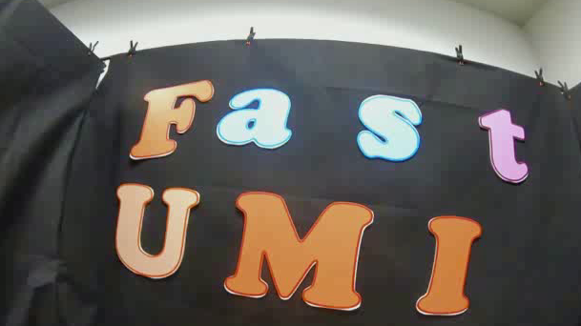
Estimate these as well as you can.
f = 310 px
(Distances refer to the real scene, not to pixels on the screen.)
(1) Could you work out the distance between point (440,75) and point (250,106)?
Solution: about 0.686 meters
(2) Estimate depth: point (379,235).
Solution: about 0.779 meters
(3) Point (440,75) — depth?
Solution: about 1.017 meters
